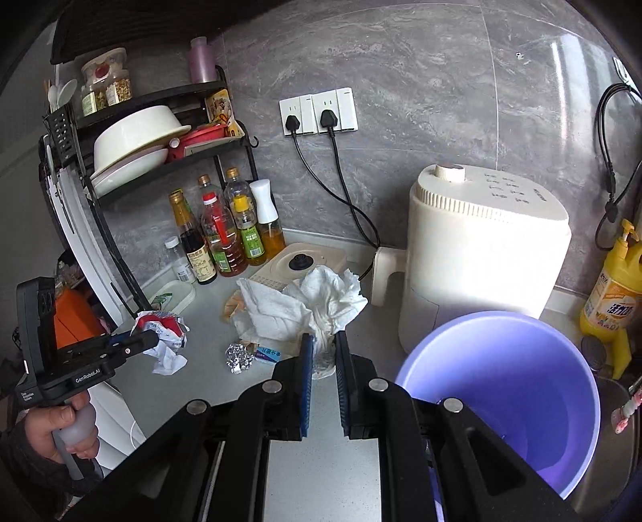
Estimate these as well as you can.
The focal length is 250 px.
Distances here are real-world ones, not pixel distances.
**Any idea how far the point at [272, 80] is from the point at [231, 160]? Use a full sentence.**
Going straight from the point at [272, 80] to the point at [231, 160] covers 27.3 centimetres.

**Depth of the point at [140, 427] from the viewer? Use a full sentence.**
The camera is separated from the point at [140, 427] by 27.8 centimetres.

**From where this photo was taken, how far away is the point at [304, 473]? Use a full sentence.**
The point at [304, 473] appears at a camera distance of 23.3 centimetres.

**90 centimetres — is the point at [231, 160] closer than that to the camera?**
Yes

